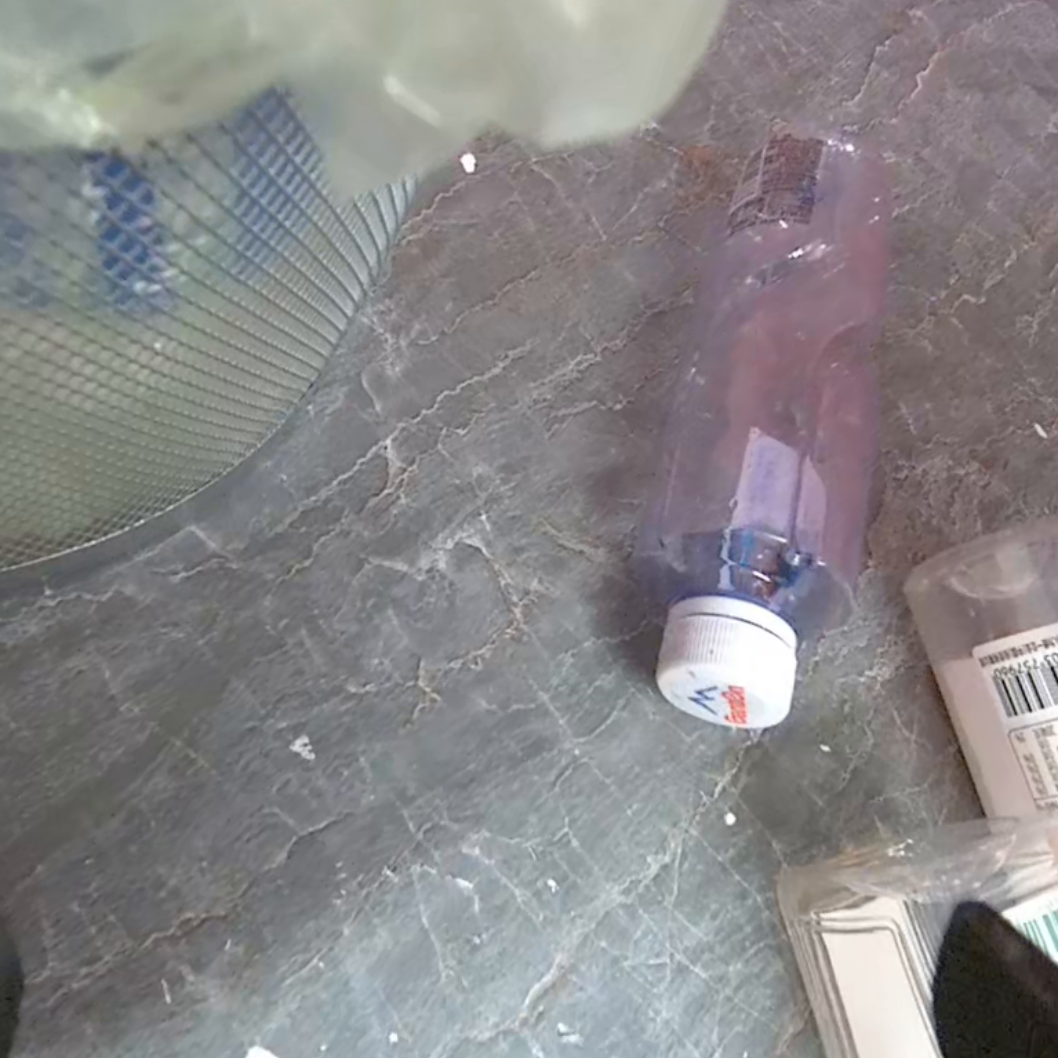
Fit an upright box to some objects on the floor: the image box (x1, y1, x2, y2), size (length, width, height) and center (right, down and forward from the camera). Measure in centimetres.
clear plastic bottle: [637, 131, 888, 728], [17.0, 5.0, 5.3], [6.2, -3.4, 27.0] cm

